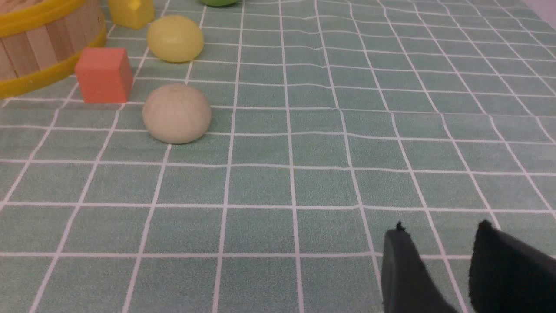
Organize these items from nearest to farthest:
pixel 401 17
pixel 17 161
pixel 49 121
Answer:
1. pixel 17 161
2. pixel 49 121
3. pixel 401 17

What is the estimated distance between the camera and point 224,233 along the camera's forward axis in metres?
0.26

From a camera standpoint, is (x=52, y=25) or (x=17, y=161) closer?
(x=17, y=161)

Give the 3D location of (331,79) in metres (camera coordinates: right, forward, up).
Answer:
(0.046, 0.406, 0.086)

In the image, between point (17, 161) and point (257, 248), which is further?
point (17, 161)

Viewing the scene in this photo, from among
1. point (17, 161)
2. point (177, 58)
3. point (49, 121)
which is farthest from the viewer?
point (177, 58)

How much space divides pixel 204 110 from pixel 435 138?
198 mm

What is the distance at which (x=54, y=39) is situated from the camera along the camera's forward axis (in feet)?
1.16

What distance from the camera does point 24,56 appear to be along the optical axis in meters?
0.34

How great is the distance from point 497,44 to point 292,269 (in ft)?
1.35

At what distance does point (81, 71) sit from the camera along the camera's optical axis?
0.33 meters

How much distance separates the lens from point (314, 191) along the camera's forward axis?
289 mm

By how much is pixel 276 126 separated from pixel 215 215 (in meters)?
0.11

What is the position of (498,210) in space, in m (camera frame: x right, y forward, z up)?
(0.152, 0.283, -0.034)

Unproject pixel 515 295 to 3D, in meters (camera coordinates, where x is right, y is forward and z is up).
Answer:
(0.057, 0.099, -0.033)

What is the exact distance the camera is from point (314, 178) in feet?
0.98

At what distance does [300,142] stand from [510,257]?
0.24 m

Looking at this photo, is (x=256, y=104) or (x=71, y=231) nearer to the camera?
(x=71, y=231)

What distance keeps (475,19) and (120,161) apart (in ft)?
1.61

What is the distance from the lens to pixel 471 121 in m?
0.36

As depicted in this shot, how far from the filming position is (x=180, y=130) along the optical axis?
30.4 centimetres

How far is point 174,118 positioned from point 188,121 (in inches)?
0.43

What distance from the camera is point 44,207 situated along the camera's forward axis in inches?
10.41
